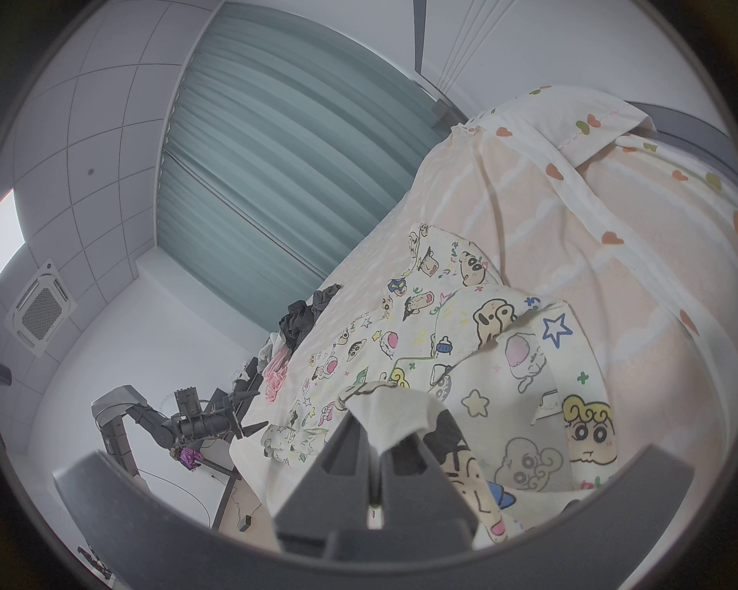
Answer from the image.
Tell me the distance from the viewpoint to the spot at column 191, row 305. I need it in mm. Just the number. 2179
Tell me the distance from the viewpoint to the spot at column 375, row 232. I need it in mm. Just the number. 1153
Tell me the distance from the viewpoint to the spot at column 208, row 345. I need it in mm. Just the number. 2196
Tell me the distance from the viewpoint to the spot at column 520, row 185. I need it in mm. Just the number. 184
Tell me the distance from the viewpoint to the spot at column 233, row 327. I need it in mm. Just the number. 2481
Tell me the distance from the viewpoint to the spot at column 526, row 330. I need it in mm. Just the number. 135
